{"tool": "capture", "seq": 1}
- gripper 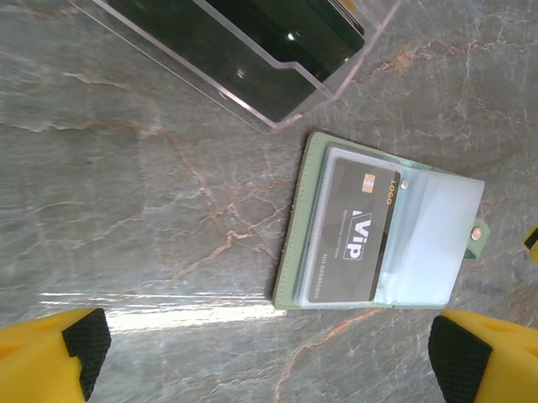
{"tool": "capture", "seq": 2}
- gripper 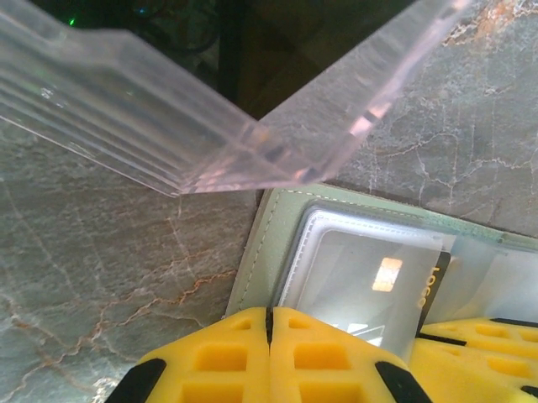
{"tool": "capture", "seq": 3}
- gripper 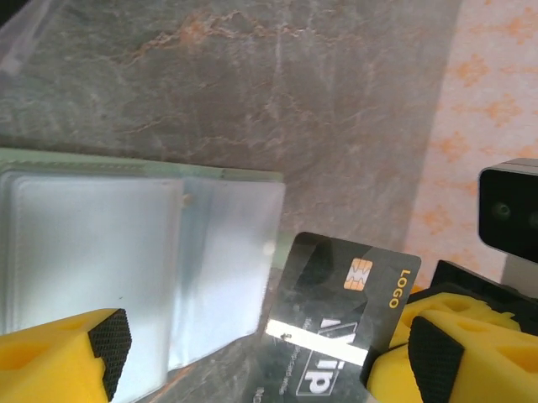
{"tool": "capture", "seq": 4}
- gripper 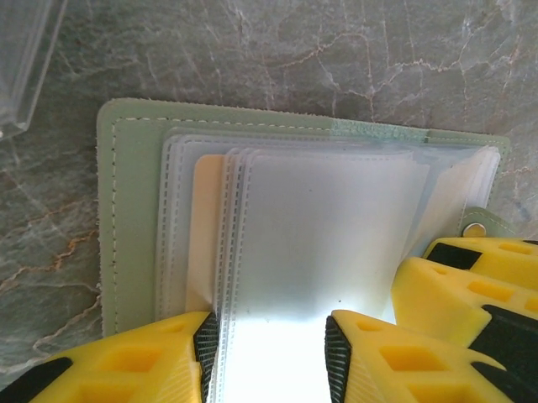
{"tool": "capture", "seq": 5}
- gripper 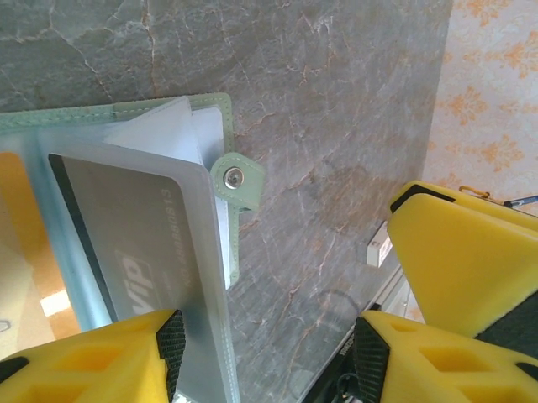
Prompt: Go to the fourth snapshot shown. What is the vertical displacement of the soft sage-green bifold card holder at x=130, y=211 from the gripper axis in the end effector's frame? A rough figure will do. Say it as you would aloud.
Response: thirty-six millimetres up

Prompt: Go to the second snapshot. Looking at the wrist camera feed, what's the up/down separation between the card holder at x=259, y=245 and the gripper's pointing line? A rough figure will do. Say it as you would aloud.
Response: twenty-three millimetres up

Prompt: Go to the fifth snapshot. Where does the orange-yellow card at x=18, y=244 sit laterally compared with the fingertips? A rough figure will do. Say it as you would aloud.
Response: seventy-three millimetres to the left

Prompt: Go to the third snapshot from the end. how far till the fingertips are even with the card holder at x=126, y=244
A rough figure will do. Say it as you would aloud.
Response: thirty-two millimetres

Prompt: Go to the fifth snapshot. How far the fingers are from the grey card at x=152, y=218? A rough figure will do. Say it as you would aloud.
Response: forty-four millimetres

